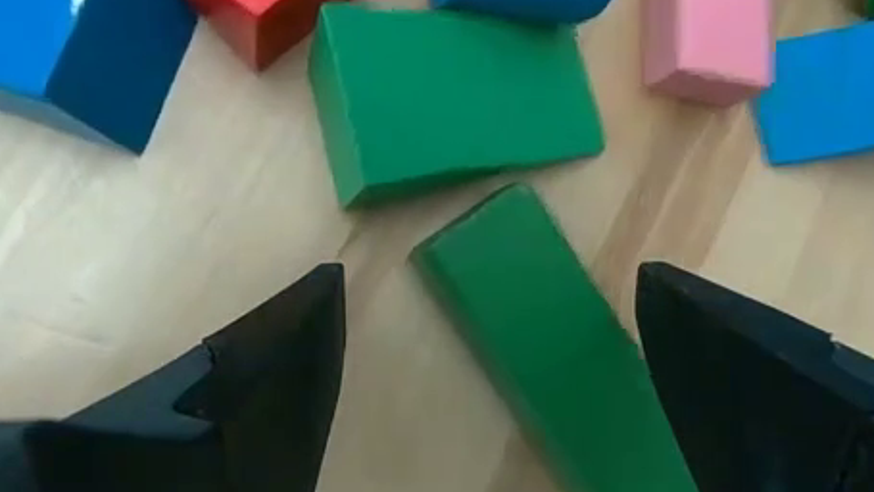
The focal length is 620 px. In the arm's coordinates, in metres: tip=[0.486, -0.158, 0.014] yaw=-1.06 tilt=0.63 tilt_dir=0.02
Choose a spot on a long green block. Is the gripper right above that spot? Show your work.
Long green block: pixel (556, 356)
Going straight down, the gripper lands at: (485, 298)
Gap right in the picture: about 0.012 m
Gap up in the picture: about -0.010 m
Picture right, in the arm's axes = (cos(yaw), sin(yaw)) = (cos(-1.06), sin(-1.06)) = (0.489, -0.872)
Picture up, in the arm's axes = (-sin(yaw), cos(yaw)) = (0.872, 0.489)
Move = gap right * picture right + gap up * picture up = 0.012 * (0.489, -0.872) + (-0.010) * (0.872, 0.489) = (-0.003, -0.015) m
New position = tip + move = (0.486, -0.158) + (-0.003, -0.015) = (0.483, -0.173) m
Length of the move = sqrt((-0.003)^2 + (-0.015)^2) = 0.015 m
Lined up (within 0.02 m)? 0.015 < 0.02, so yes
